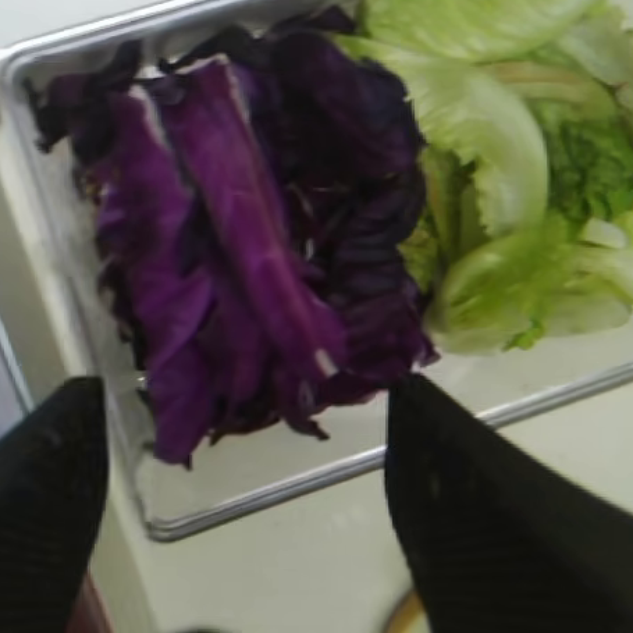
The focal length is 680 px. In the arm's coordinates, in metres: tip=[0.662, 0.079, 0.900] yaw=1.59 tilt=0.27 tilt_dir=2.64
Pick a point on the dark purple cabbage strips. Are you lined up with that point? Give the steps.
Dark purple cabbage strips: pixel (242, 258)
Spot straight below the gripper: (206, 323)
Error right in the image: about 0.009 m
Error up in the image: about 0.020 m
Image right, in the arm's axes = (cos(yaw), sin(yaw)) = (cos(1.59), sin(1.59)) = (-0.019, 1.000)
Image up, in the arm's axes = (-sin(yaw), cos(yaw)) = (-1.000, -0.019)
Move = error right * image right + error up * image up = 0.009 * (-0.019, 1.000) + 0.020 * (-1.000, -0.019) = (-0.020, 0.009) m
Target = tip + move = (0.662, 0.079) + (-0.020, 0.009) = (0.642, 0.088) m
Distance to move = sqrt((-0.020)^2 + 0.009^2) = 0.022 m
Lined up (within 0.02 m)? 0.022 >= 0.02, so no
